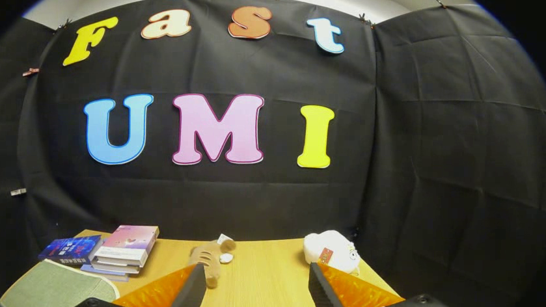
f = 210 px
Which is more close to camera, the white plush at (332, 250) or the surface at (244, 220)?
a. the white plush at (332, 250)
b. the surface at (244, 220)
a.
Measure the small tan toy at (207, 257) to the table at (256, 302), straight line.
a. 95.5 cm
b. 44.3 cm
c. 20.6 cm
c.
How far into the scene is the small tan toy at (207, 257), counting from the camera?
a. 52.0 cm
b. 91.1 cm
a.
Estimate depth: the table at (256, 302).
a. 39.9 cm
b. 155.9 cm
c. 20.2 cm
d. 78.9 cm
a.
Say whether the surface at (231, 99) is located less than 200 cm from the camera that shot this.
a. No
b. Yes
b.
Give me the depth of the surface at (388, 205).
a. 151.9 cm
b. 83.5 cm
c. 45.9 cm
b.
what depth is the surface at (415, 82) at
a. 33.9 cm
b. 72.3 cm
b.
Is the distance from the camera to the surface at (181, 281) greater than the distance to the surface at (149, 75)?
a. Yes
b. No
b.
